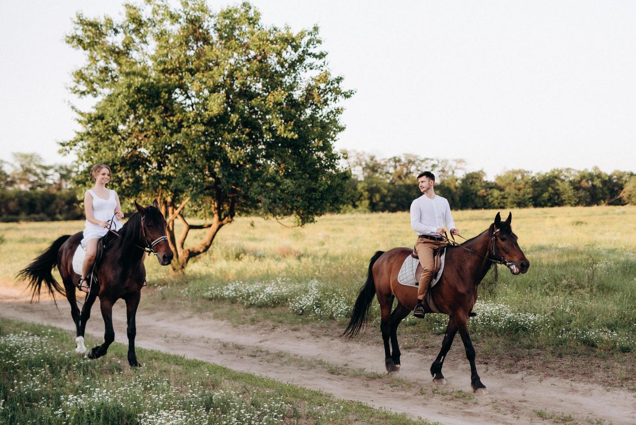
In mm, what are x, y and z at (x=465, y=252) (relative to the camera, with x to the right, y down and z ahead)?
(2322, 629, 7676)

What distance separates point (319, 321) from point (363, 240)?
16685mm

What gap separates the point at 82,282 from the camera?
862 cm

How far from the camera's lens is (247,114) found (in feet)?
51.2

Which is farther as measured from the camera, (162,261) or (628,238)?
(628,238)

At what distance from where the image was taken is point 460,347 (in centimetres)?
949

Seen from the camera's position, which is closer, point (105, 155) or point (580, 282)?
point (580, 282)

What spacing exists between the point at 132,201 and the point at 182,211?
90.3 inches

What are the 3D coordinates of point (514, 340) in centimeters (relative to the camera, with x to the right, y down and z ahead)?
(372, 242, 923)

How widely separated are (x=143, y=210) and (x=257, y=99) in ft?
27.3

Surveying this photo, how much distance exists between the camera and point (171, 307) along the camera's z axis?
48.3 feet

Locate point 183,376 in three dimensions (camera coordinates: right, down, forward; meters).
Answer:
(-2.07, 2.51, 7.50)

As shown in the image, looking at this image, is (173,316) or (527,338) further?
(173,316)

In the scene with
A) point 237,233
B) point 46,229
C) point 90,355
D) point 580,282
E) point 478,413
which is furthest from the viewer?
point 46,229

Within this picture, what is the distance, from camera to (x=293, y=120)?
1575cm

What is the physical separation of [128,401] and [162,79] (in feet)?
38.9

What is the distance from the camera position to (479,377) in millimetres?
7680

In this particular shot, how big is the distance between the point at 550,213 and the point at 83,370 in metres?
40.7

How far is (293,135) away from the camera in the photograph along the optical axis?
1512 cm

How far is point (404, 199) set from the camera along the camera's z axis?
72.1 m

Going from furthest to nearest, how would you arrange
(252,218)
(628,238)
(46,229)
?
(252,218) > (46,229) > (628,238)

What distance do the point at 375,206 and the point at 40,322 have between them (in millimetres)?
61397

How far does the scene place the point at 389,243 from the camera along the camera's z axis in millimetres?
25156
